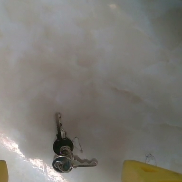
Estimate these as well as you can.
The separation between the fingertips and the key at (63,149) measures 1.3 inches.
